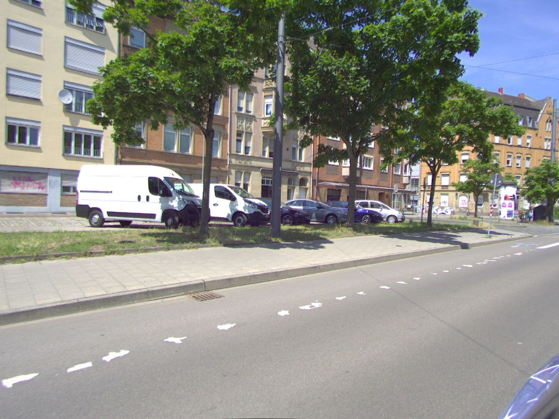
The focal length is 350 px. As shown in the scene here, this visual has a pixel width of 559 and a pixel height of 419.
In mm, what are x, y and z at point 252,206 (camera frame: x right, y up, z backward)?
(-1163, 139, -14940)

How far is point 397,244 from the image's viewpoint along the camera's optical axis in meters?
11.9

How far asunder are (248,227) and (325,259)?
21.2ft

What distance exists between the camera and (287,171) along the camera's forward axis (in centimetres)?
3415

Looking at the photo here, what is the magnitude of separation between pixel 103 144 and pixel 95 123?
52.9 feet

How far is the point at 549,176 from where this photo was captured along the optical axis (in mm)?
35339

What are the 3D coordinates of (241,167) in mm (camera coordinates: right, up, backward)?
(-3406, 3675, -31217)

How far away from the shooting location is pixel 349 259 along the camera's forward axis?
348 inches

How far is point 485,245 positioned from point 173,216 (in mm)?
12105

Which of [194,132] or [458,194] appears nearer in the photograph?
[194,132]

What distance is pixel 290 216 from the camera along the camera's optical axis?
1730cm

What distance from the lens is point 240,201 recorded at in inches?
594

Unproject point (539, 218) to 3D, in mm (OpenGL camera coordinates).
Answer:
(24787, -814, -34374)

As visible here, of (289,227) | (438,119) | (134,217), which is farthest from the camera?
(438,119)

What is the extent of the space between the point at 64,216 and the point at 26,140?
4.99 metres

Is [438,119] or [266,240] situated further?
[438,119]

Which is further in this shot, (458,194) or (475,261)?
(458,194)

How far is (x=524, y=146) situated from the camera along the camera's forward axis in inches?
2402

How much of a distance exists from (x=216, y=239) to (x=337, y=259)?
11.3ft

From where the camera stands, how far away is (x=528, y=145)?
201 feet

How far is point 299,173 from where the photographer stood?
35423 mm

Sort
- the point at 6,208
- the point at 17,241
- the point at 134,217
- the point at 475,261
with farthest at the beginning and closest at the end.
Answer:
the point at 6,208 → the point at 134,217 → the point at 475,261 → the point at 17,241

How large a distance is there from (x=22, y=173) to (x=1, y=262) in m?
17.7
